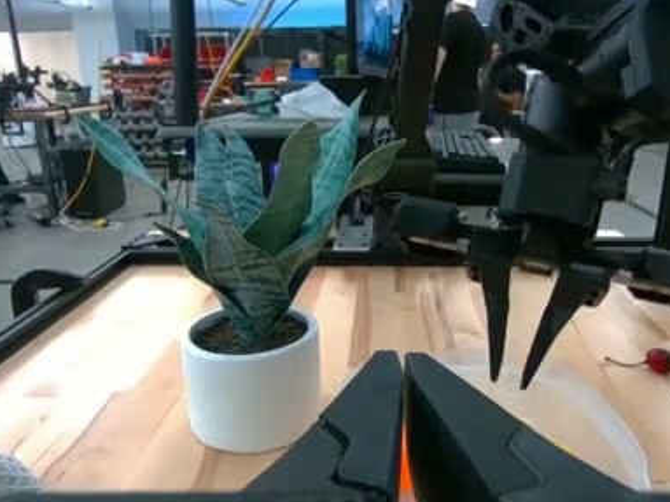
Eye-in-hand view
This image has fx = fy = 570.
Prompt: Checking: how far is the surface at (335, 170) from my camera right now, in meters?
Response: 0.350m

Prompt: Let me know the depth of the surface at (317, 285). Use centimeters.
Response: 67.3cm

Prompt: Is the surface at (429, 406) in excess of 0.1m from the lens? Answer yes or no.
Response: no

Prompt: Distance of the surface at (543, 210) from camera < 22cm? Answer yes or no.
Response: no

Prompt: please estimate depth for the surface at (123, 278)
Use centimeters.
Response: 71.5cm

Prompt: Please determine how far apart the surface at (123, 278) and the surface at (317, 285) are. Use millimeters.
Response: 248mm

